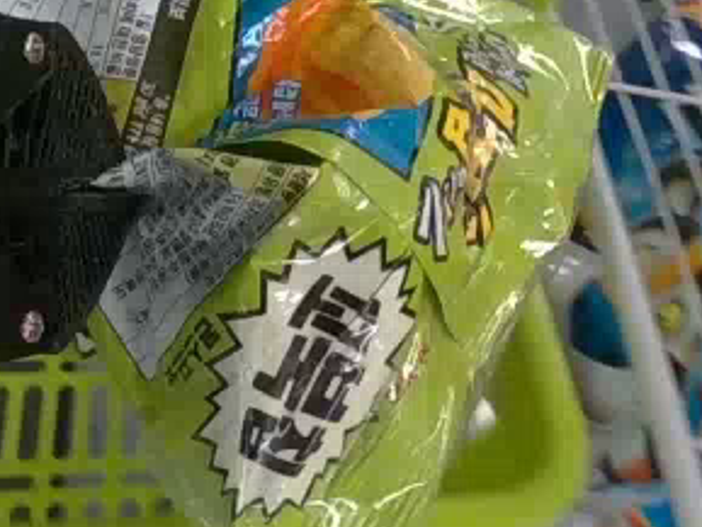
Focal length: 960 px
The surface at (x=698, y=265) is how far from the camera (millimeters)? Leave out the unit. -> 488
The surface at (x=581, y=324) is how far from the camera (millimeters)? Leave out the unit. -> 543
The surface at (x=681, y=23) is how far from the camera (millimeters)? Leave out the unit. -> 514
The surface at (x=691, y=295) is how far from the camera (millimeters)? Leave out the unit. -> 484
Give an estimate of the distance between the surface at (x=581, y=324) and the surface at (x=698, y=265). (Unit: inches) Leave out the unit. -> 3.2
